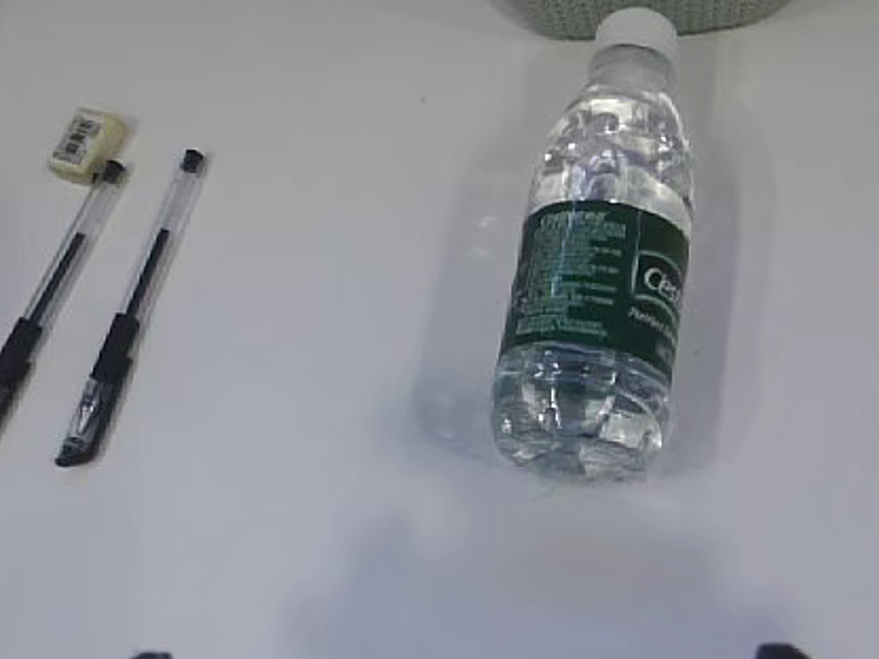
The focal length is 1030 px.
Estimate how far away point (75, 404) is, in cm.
43.7
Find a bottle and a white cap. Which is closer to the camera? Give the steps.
Bottle: at (594, 313), depth ≈ 33.5 cm
White cap: at (645, 28), depth ≈ 38.7 cm
Comparison: 33.5 < 38.7
Closer to the camera: bottle
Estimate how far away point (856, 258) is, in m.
0.38
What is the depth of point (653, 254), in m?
0.35
